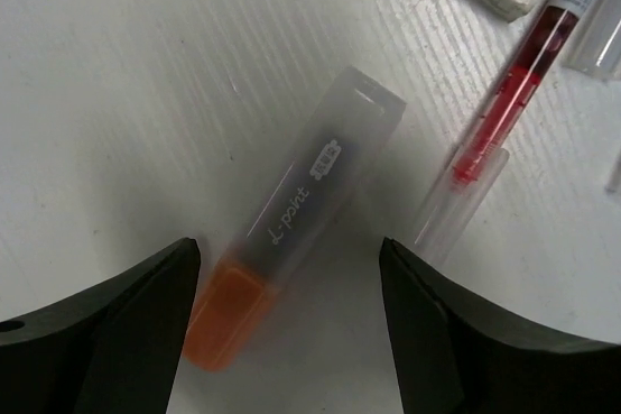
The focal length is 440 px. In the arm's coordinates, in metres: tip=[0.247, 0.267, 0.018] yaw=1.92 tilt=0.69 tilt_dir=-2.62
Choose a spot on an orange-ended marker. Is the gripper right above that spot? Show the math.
Orange-ended marker: pixel (358, 116)
Going straight down, the gripper lands at: (288, 249)
Error right in the image ≈ 0.022 m
Error up in the image ≈ 0.045 m
Image right, in the arm's axes = (cos(yaw), sin(yaw)) = (cos(1.92), sin(1.92)) = (-0.342, 0.940)
Image up, in the arm's axes = (-sin(yaw), cos(yaw)) = (-0.940, -0.342)
Move = error right × image right + error up × image up = 0.022 × (-0.342, 0.940) + 0.045 × (-0.940, -0.342) = (-0.050, 0.005) m
New position = tip + move = (0.247, 0.267) + (-0.050, 0.005) = (0.197, 0.272) m
Distance to move = √((-0.050)² + 0.005²) = 0.050 m
Lined up (within 0.02 m)? 0.050 ≥ 0.02, so no
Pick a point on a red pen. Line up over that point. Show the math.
Red pen: pixel (478, 163)
Going straight down, the gripper lands at: (288, 249)
Error right in the image ≈ 0.059 m
Error up in the image ≈ 0.032 m
Image right, in the arm's axes = (cos(yaw), sin(yaw)) = (cos(1.92), sin(1.92)) = (-0.342, 0.940)
Image up, in the arm's axes = (-sin(yaw), cos(yaw)) = (-0.940, -0.342)
Move = error right × image right + error up × image up = 0.059 × (-0.342, 0.940) + 0.032 × (-0.940, -0.342) = (-0.050, 0.045) m
New position = tip + move = (0.247, 0.267) + (-0.050, 0.045) = (0.197, 0.312) m
Distance to move = √((-0.050)² + 0.045²) = 0.067 m
Lined up to begin with (within 0.02 m)? 0.067 ≥ 0.02, so no
